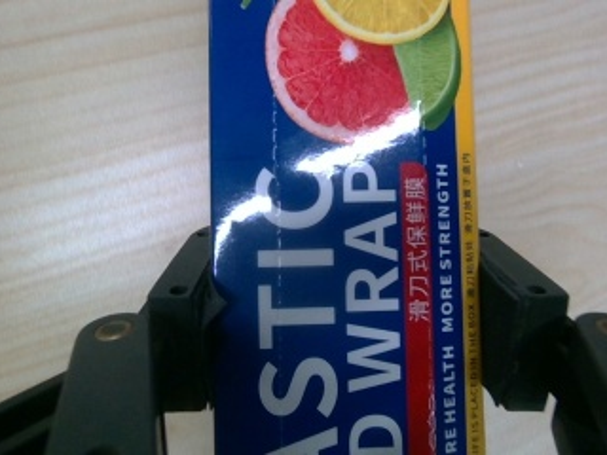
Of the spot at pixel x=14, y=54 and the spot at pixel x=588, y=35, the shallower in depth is the spot at pixel x=14, y=54.
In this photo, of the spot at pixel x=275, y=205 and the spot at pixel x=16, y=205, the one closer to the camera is the spot at pixel x=275, y=205.
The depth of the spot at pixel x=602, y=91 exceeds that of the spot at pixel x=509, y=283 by 0.072 m.
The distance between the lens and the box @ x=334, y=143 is 0.082 m.
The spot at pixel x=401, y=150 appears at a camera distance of 0.083 m.
